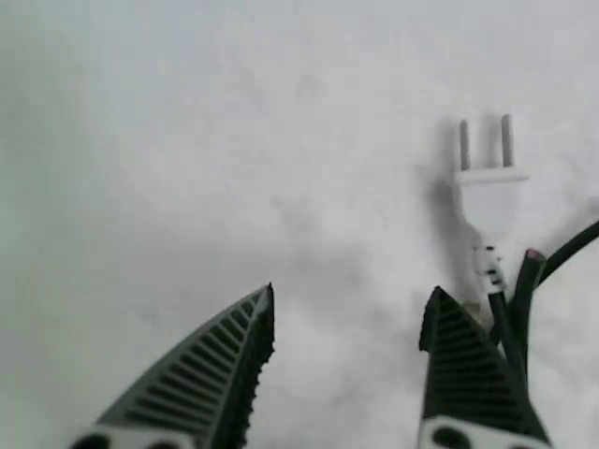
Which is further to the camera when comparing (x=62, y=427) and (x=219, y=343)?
(x=62, y=427)

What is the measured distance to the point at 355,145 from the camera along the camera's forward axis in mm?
150

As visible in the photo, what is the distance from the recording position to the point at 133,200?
6.53 inches

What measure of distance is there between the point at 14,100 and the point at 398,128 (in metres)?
0.15

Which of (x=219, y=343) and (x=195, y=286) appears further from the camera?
(x=195, y=286)

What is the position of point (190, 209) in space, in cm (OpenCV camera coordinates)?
(-4.2, -0.6, 16.4)

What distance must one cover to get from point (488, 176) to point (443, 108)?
0.03 m

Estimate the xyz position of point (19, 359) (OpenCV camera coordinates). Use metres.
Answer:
(-0.126, 0.060, 0.190)

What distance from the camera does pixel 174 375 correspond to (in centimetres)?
9.0

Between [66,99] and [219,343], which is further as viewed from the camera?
[66,99]

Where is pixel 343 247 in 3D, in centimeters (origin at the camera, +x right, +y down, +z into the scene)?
(1.6, 0.8, 15.9)

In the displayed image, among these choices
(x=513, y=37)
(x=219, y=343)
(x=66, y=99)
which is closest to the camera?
(x=219, y=343)

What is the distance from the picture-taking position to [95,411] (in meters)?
0.19

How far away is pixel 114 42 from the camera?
0.15 m

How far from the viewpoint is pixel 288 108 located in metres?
0.15

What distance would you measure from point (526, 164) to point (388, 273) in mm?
60

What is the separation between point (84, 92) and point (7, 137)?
1.52 inches

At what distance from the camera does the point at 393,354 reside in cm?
16.6

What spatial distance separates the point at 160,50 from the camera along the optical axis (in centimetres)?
15.2

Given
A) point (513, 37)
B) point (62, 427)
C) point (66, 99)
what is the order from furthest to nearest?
point (62, 427)
point (66, 99)
point (513, 37)

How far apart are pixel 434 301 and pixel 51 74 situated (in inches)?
6.20

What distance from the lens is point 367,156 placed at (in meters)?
0.15

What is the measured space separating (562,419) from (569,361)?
0.084ft
